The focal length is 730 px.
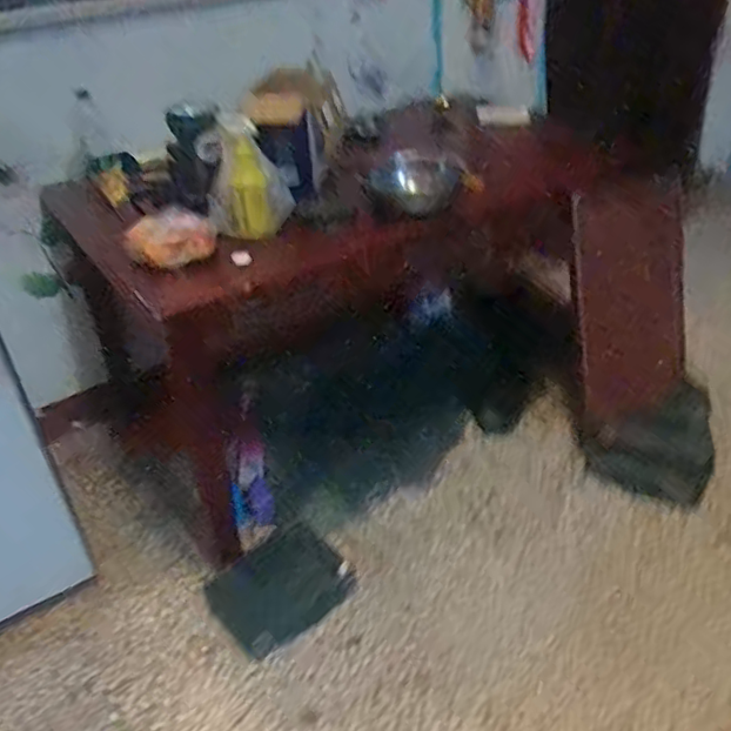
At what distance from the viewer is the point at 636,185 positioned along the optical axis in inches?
71.93

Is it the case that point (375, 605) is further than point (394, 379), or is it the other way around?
point (394, 379)

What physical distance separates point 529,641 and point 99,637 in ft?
2.854

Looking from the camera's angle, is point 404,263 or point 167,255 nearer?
point 167,255

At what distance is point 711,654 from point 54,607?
4.333 ft

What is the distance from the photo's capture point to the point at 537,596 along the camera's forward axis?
155.9cm

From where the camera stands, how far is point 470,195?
173.4 cm

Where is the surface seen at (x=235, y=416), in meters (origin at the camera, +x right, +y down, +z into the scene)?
(-0.324, 0.128, 1.817)

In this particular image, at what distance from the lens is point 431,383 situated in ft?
6.414

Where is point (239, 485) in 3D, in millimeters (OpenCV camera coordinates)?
(-302, 288, 1742)

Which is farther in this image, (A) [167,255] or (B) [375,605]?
(B) [375,605]

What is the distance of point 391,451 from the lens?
6.129 feet

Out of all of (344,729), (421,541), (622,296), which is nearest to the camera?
(344,729)

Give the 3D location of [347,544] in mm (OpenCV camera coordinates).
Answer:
(-42, 418, 1693)

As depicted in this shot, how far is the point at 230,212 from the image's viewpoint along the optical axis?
1.455m

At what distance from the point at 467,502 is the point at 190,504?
2.184 ft

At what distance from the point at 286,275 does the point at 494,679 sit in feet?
3.065

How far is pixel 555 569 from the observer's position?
5.297 ft

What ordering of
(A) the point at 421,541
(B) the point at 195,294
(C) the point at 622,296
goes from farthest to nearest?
(C) the point at 622,296 → (A) the point at 421,541 → (B) the point at 195,294

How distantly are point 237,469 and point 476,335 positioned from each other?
71.1 cm

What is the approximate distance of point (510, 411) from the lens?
1954 mm

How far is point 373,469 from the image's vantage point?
5.997 feet

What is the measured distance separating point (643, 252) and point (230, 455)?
1.180 metres
